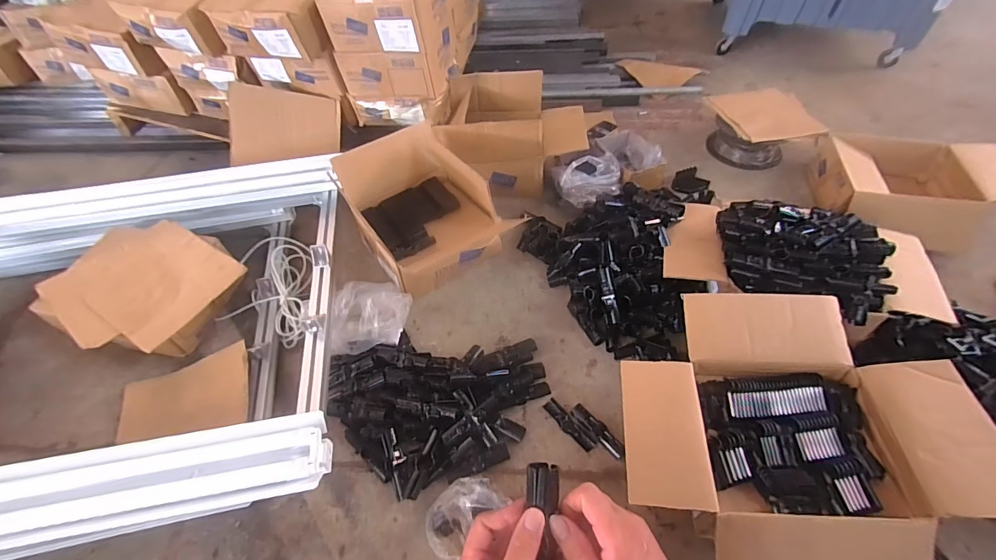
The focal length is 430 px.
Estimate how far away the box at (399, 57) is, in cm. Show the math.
Edge pixels: (318, 0), (461, 72)
Physical size ~ 48.1 cm
Size in pixels = sqrt((461 - 318)**2 + (72 - 0)**2) = 160 px
Distance from the camera = focal length * physical size / size in pixels = 430 * 48.1 / 160 = 129.3 cm
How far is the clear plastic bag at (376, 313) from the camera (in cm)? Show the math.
Edge pixels: (330, 315), (409, 315)
Physical size ~ 18.4 cm
Size in pixels = 409 - 330 = 79 px
Distance from the camera = focal length * physical size / size in pixels = 430 * 18.4 / 79 = 100.2 cm
